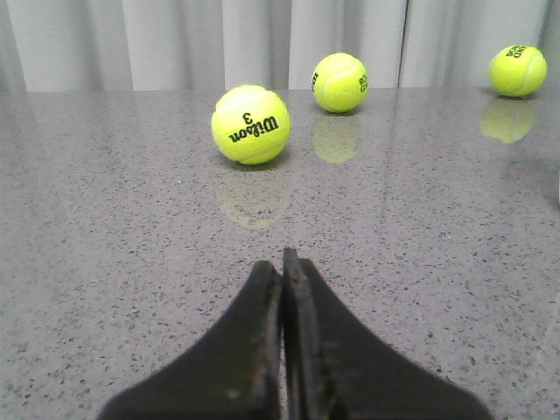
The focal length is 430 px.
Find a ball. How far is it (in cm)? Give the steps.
Position in the image: (251, 117)
Edges: (214, 112), (288, 137)
Span in pixels = √((288 − 214)² + (137 − 112)²) = 78 px
Physical span ≈ 6.8 cm
Distance from the camera = focal length × physical span / span in pixels = 430 × 6.8 / 78 = 37.5 cm
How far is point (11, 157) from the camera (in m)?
0.429
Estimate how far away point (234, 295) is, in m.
0.232
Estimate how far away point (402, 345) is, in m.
0.199
